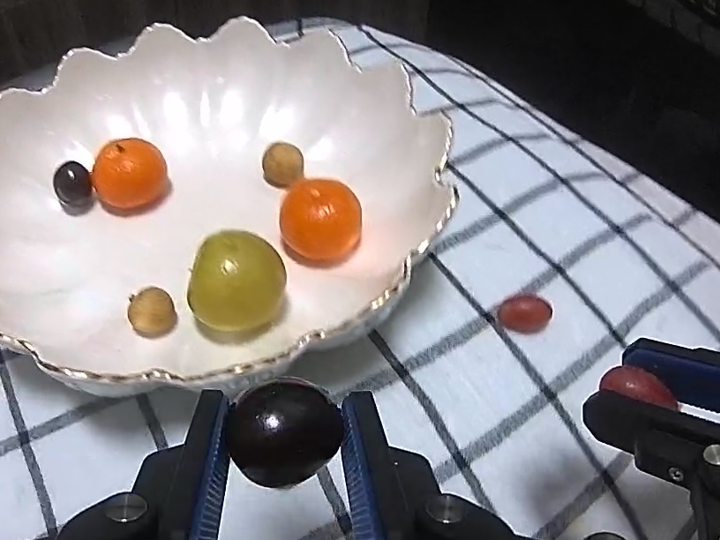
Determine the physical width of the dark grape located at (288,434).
Looks like 2.5 centimeters.
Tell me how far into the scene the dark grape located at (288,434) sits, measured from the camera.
The depth is 11.2 centimeters.
